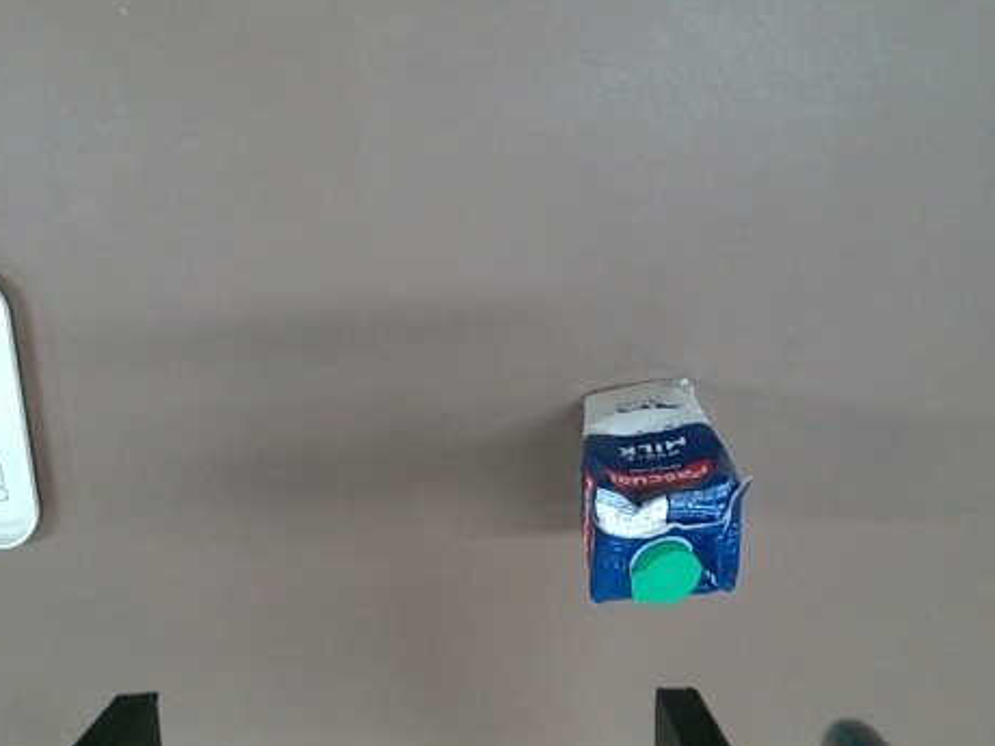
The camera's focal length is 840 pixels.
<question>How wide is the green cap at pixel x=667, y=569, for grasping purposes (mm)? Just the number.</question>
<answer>34</answer>
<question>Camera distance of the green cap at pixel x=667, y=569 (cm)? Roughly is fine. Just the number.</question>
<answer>39</answer>
